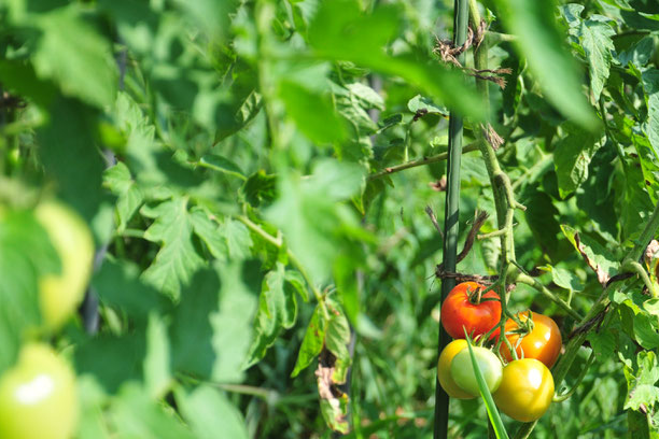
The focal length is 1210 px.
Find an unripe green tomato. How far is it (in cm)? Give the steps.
Position in the image: (71, 263)
Endpoints: (56, 328), (66, 207)
Apparent span = √((66 - 56)² + (328 - 207)²) = 121 px
Physical span ≈ 6.8 cm
Distance from the camera = focal length · physical span / apparent span = 1210 · 6.8 / 121 = 68.0 cm
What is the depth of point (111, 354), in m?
0.697
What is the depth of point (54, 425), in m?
0.663
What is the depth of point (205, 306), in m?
0.725
